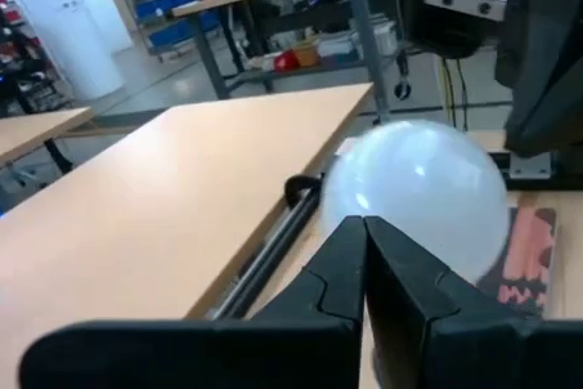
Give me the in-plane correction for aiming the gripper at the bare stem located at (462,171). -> There isn't a bare stem in this view.
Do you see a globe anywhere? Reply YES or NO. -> YES
